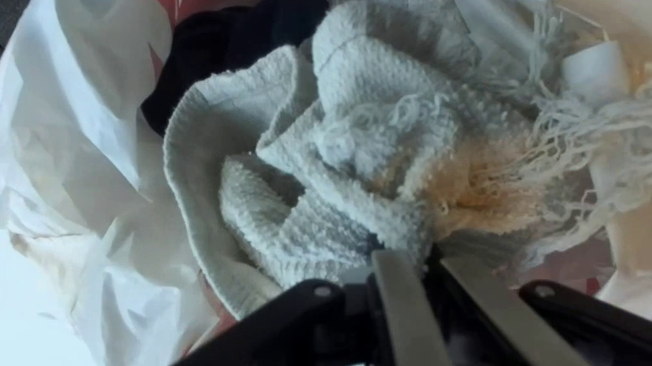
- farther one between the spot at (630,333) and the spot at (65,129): spot at (65,129)
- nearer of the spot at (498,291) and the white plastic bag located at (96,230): spot at (498,291)
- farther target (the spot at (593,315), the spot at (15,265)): spot at (15,265)
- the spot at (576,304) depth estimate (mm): 103
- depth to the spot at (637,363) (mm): 92
